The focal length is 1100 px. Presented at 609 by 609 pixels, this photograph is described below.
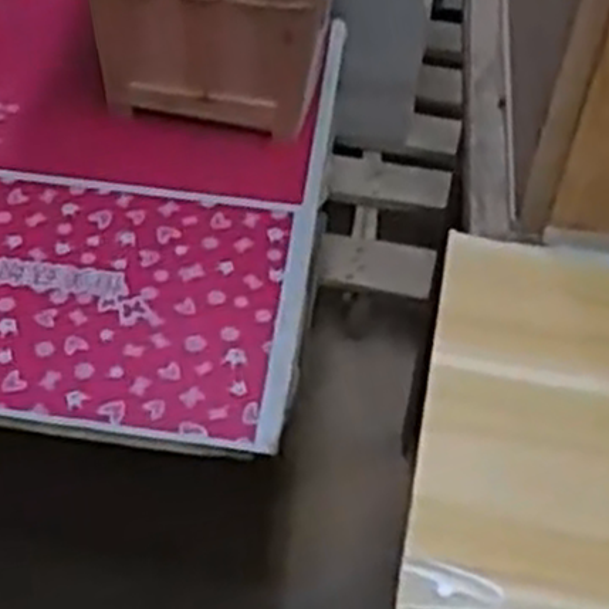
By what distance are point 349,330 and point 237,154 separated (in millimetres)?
441

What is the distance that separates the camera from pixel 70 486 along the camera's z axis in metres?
1.198

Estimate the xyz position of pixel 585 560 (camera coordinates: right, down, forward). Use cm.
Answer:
(12.1, 11.0, 49.6)

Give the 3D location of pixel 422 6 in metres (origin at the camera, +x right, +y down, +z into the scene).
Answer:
(0.160, -0.408, 1.484)

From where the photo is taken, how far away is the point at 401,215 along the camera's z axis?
61.93 inches

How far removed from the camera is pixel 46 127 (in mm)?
1122

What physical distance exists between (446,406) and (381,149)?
44.21 inches

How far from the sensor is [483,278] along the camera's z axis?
1.958 ft

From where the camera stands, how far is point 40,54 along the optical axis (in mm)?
1145

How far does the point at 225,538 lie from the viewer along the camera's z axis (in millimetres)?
1237

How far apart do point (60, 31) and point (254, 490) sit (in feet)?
1.764

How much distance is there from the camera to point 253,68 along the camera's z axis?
1.071m

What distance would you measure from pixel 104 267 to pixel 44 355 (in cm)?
11.5

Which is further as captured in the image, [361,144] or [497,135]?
[361,144]

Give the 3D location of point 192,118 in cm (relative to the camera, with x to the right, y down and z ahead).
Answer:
(-11.7, -19.4, 112.3)

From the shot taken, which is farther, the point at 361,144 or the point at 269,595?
the point at 361,144

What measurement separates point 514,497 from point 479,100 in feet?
1.065

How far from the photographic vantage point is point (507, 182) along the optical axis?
70.5 cm

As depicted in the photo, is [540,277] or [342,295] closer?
[540,277]

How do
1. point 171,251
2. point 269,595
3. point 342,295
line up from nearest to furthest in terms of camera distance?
point 171,251, point 269,595, point 342,295

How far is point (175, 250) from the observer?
1014 millimetres

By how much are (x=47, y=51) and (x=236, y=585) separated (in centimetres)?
62.9

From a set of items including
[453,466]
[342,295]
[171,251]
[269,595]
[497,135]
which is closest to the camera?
[453,466]
